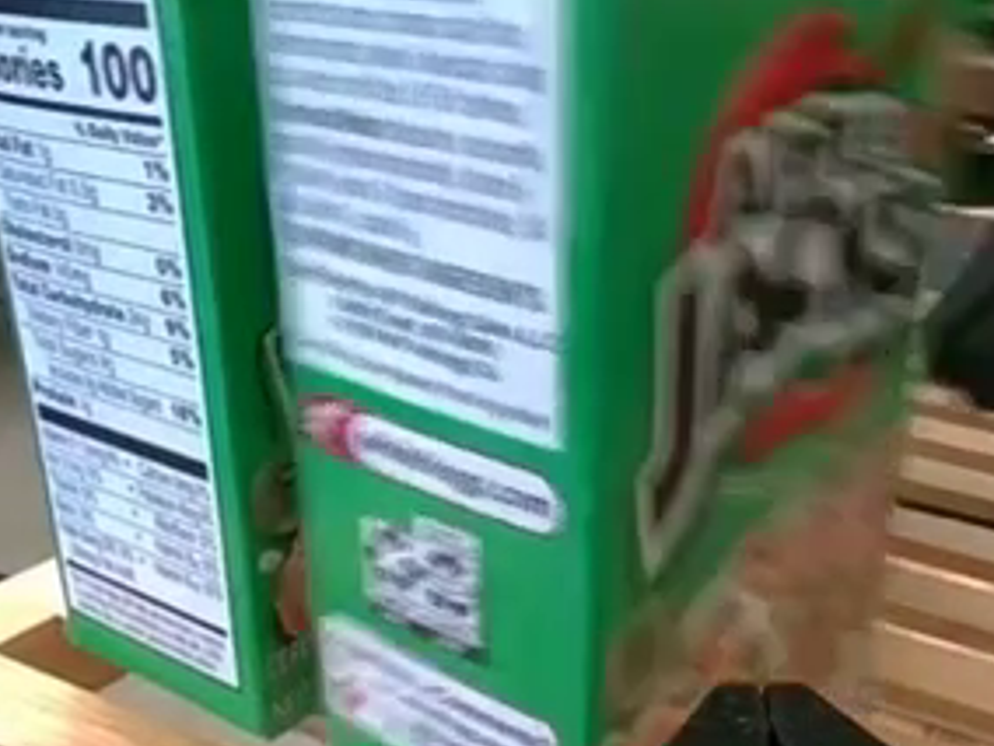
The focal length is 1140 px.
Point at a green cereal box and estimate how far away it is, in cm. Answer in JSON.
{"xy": [603, 194], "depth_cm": 9.5}
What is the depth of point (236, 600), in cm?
14.3
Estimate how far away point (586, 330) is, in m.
0.099
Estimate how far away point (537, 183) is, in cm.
9.6
